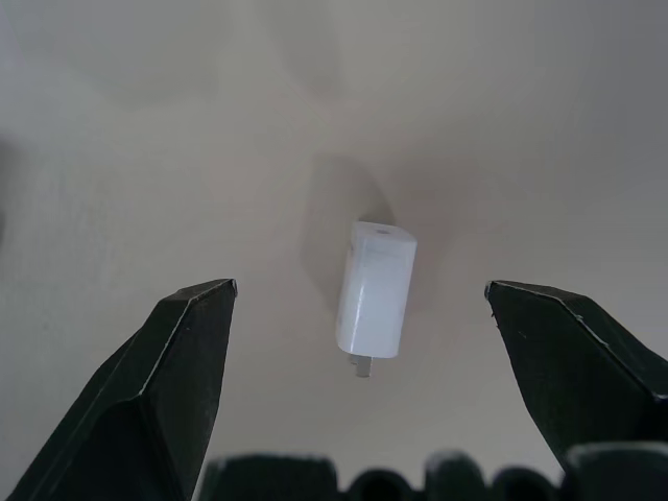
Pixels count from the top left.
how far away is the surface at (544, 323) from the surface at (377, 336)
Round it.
approximately 3 in
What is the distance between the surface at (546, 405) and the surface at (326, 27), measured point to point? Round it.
approximately 6 in
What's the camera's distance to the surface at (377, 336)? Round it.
approximately 6 in
